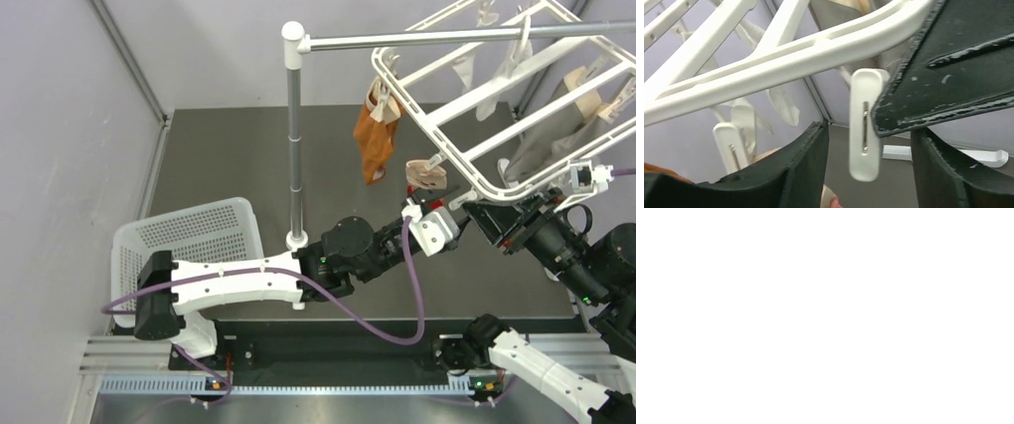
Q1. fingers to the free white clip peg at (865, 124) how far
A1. 3.2 centimeters

